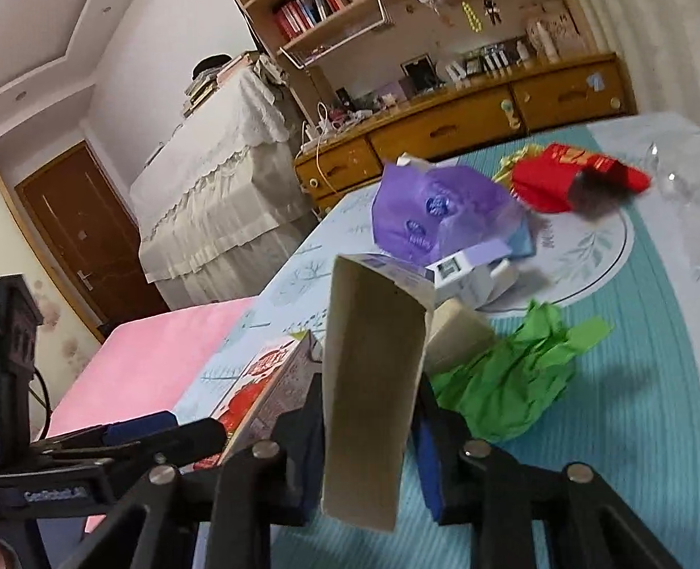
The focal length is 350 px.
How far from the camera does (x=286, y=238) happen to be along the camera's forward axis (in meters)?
1.377

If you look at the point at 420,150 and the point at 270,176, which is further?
the point at 270,176

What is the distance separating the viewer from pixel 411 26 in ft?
3.747

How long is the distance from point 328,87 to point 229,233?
798 millimetres

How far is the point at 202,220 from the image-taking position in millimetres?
1529

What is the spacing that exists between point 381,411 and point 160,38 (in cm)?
254.6

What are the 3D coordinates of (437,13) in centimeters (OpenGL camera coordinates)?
(33.8, 111.3, -107.4)

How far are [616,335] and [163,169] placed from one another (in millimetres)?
2132

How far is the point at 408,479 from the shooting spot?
16.2 centimetres

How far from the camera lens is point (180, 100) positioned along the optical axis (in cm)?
180.6

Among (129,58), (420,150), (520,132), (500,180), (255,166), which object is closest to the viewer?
(500,180)

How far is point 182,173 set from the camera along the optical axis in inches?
63.55

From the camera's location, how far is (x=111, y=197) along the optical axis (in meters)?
2.705

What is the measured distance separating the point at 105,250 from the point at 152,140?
3.964 ft

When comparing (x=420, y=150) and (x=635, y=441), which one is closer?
(x=635, y=441)

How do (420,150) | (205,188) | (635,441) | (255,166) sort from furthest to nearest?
(205,188), (255,166), (420,150), (635,441)

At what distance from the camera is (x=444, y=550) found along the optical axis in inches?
4.74

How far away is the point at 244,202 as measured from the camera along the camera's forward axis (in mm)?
1346

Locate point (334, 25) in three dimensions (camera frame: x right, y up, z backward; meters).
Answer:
(-0.076, 1.017, -1.094)

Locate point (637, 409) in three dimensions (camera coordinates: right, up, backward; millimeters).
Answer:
(140, -61, -119)

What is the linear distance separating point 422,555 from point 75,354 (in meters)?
2.724

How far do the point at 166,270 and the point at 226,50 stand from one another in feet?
4.407

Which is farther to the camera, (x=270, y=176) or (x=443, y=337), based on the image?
(x=270, y=176)
